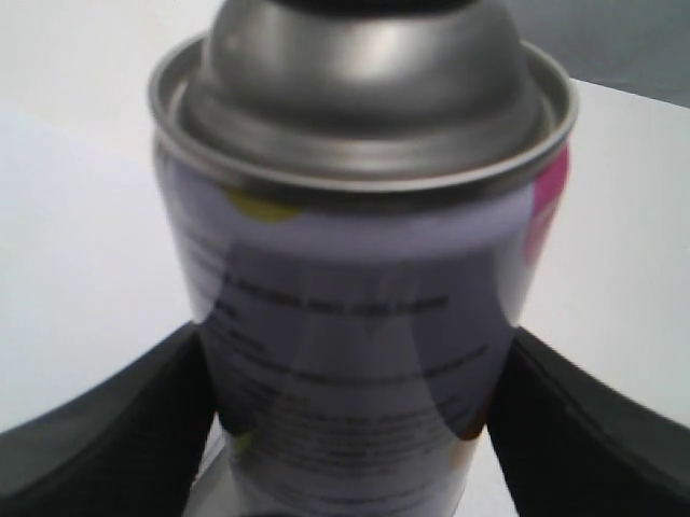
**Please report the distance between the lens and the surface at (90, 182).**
Looks like 0.271 metres.

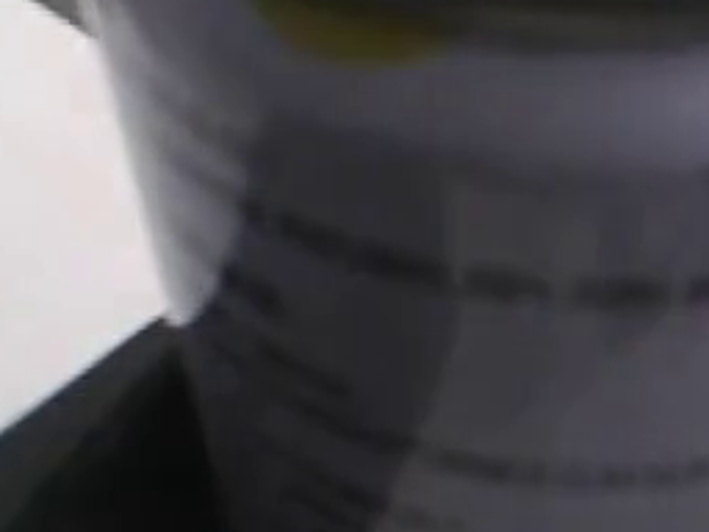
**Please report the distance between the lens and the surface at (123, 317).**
Looks like 0.559 metres.

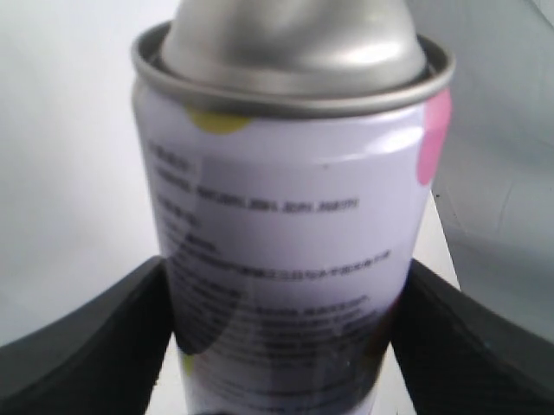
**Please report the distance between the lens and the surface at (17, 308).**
Looks like 0.162 metres.

